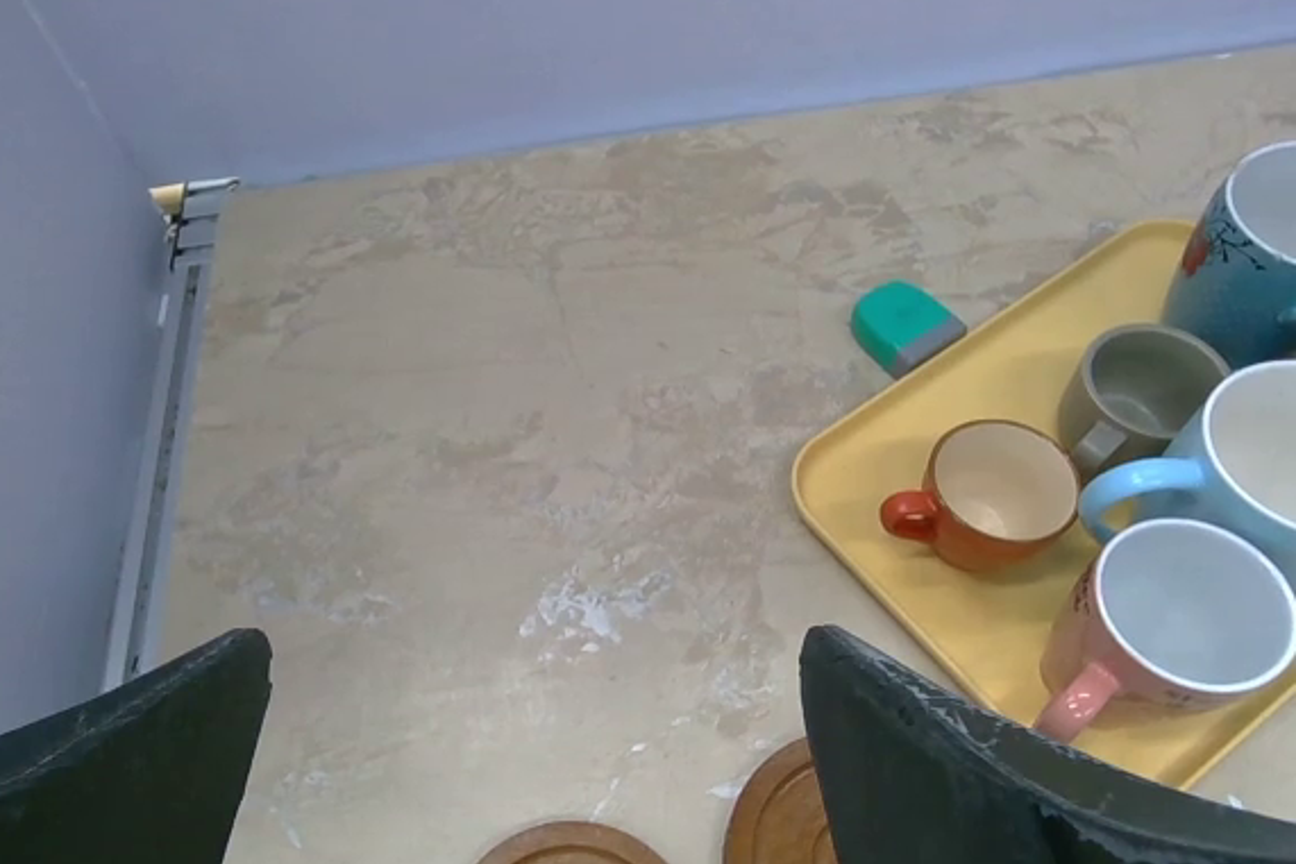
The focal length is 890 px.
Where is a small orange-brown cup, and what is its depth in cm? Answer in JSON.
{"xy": [995, 502], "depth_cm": 39.3}
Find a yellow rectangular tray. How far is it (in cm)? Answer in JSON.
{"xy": [981, 622], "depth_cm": 41.1}
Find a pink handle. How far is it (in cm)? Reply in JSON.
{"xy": [1092, 690], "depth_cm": 32.2}
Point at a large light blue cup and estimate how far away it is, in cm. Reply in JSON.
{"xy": [1229, 470], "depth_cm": 35.2}
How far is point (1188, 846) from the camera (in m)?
0.06
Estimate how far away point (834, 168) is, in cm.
57.2
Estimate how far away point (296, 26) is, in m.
0.55
